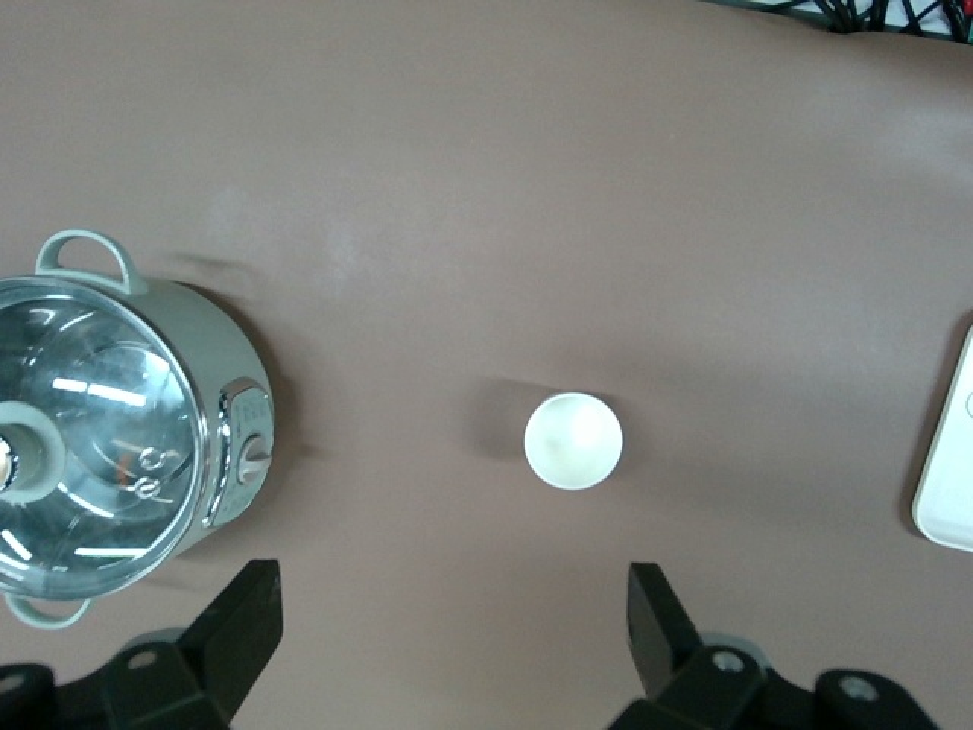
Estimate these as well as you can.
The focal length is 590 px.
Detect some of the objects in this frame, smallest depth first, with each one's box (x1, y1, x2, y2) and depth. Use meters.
1. white cup: [525, 392, 623, 490]; 0.481 m
2. electric cooking pot: [0, 230, 274, 628]; 0.486 m

